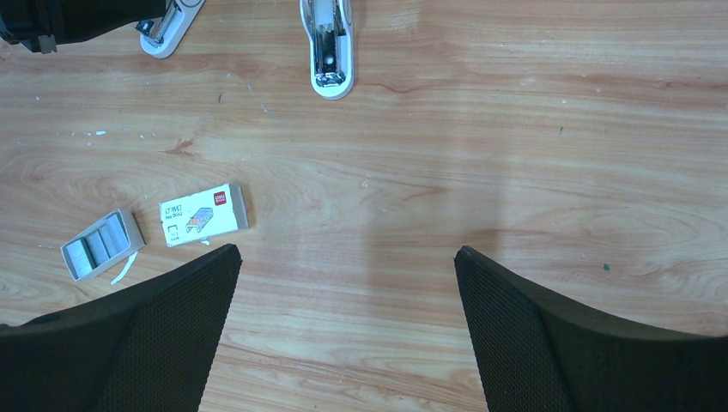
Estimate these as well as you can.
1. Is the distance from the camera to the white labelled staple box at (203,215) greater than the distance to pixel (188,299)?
yes
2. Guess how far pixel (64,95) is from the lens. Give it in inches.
approx. 11.5 inches
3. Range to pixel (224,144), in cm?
approx. 26.0 centimeters
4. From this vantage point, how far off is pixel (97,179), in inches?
approx. 11.1 inches
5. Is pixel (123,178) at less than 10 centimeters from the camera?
no
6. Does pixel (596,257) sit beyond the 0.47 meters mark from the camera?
no
